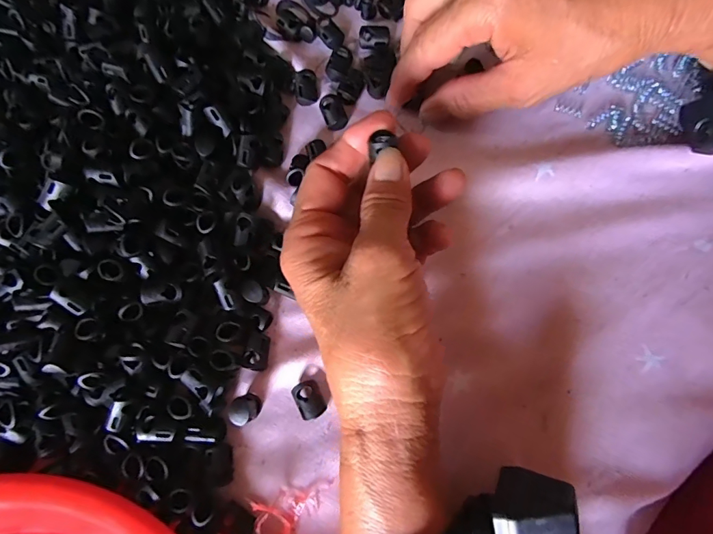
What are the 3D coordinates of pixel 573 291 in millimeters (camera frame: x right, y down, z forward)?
(120, 13, 230)

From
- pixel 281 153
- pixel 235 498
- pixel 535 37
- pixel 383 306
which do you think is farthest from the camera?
pixel 281 153

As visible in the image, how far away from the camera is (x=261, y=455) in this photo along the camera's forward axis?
22.5 centimetres

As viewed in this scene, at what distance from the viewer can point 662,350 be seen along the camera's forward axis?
0.219 meters

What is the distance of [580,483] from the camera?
205 mm

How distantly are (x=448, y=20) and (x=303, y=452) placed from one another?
231mm

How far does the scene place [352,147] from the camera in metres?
0.202

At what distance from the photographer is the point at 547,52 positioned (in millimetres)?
199

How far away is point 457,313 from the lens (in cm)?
23.3

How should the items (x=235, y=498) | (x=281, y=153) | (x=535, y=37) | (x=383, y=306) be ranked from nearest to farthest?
1. (x=383, y=306)
2. (x=535, y=37)
3. (x=235, y=498)
4. (x=281, y=153)

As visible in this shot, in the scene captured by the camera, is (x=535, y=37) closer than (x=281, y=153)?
Yes

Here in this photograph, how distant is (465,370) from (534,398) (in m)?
0.038

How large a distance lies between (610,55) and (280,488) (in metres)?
0.267

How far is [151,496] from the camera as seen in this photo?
0.673 ft

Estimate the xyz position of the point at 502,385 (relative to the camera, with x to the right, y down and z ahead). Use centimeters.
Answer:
(7.8, 6.4, 22.3)

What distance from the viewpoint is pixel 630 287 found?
228 millimetres

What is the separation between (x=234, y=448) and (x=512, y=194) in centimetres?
21.1

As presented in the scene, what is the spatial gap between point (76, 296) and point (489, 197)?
0.762 feet

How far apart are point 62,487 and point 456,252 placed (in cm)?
23.3

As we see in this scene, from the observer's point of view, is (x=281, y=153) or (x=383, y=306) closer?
(x=383, y=306)

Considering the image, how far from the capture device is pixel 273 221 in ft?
0.833

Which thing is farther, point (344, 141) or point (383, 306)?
point (344, 141)

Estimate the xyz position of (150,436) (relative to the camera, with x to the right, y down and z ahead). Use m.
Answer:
(-0.103, 0.085, 0.213)
